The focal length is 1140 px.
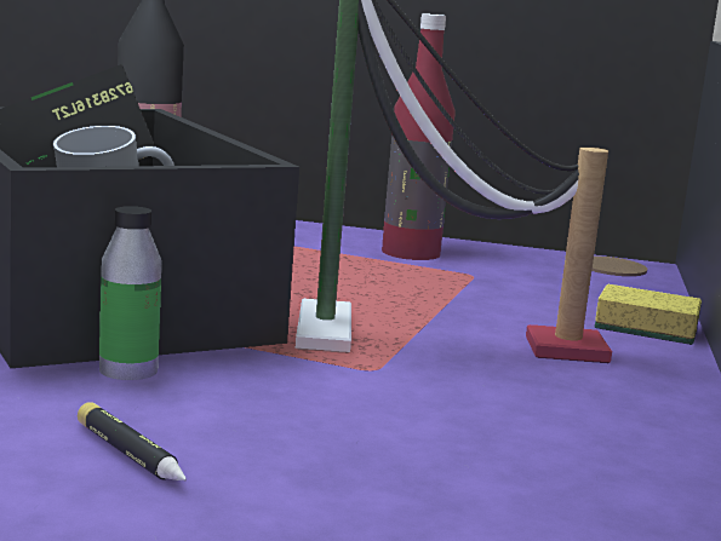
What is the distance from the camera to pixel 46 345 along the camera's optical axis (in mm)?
962

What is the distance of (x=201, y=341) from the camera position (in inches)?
40.68

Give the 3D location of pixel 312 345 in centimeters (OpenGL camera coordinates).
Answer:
(-4.5, -7.0, -106.1)

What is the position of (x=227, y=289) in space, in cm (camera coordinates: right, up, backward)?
(-12.1, -1.8, -103.2)

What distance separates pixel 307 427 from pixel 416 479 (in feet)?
0.371

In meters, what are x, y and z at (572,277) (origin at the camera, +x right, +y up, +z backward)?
(0.203, -0.007, -1.098)

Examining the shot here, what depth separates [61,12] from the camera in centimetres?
175.5

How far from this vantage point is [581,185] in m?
1.078

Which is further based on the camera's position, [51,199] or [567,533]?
[51,199]

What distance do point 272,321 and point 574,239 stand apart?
0.977 ft

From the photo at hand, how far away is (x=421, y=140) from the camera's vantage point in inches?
55.09

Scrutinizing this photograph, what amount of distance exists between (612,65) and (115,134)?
796 millimetres

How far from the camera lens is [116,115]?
118.3cm

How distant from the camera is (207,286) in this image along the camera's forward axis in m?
1.022

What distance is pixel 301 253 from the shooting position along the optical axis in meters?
1.422

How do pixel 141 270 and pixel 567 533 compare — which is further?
pixel 141 270

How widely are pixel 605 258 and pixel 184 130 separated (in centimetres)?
59.6

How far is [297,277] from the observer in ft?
4.296

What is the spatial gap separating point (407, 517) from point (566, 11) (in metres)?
1.058

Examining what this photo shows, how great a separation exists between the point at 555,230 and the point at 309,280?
1.762 ft
